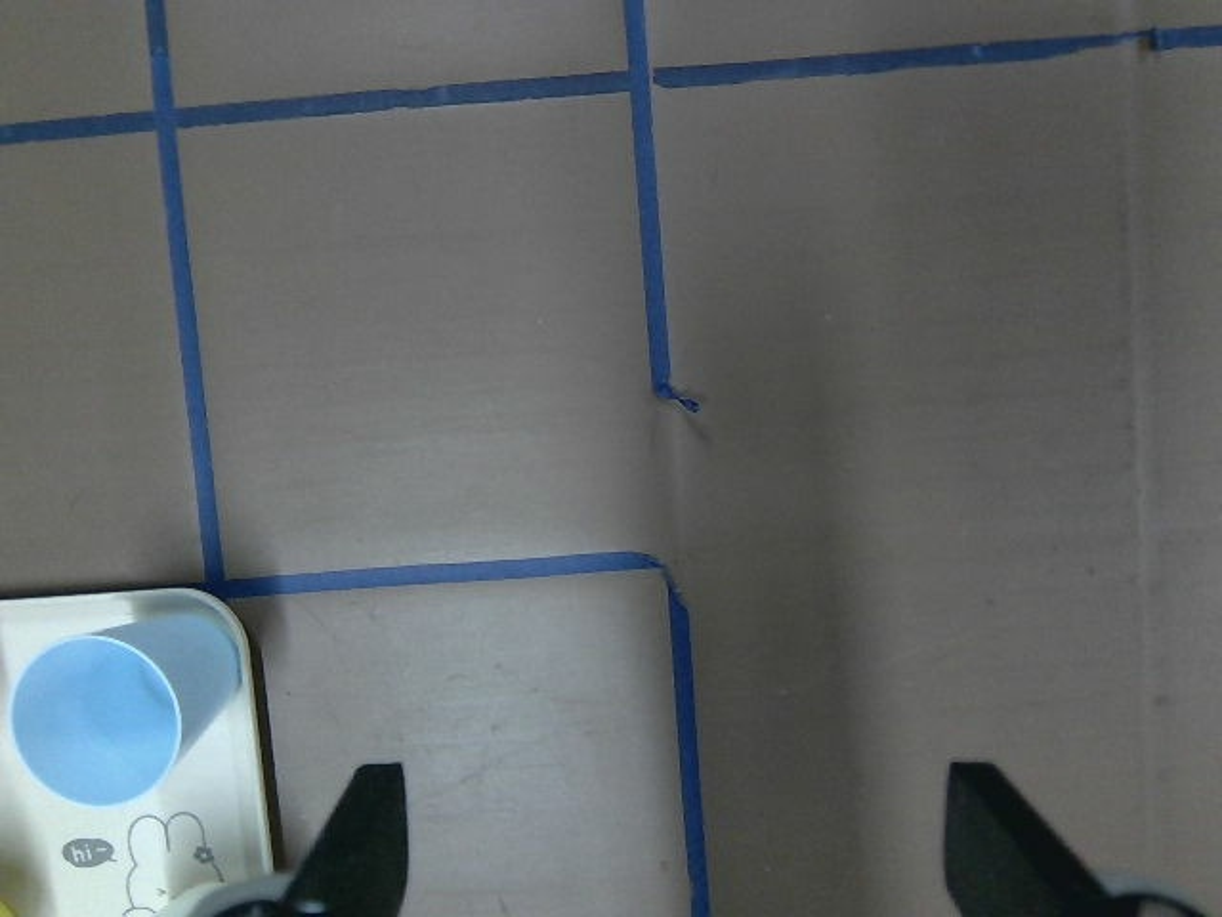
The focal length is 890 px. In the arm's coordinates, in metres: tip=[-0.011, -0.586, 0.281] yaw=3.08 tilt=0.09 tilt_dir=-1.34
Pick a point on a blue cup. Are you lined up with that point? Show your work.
Blue cup: pixel (111, 705)
Going straight down, the gripper lands at: (660, 557)
Error right in the picture ~ -0.265 m
Error up in the picture ~ -0.062 m
Picture right, in the arm's axes = (cos(yaw), sin(yaw)) = (cos(3.08), sin(3.08)) = (-0.998, 0.062)
Picture up, in the arm's axes = (-sin(yaw), cos(yaw)) = (-0.062, -0.998)
Move = error right * picture right + error up * picture up = -0.265 * (-0.998, 0.062) + (-0.062) * (-0.062, -0.998) = (0.268, 0.045) m
Goal = tip + move = (-0.011, -0.586) + (0.268, 0.045) = (0.257, -0.541) m
Distance to move = sqrt(0.268**2 + 0.045**2) = 0.272 m
Lined up (within 0.02 m)? 0.272 >= 0.02, so no
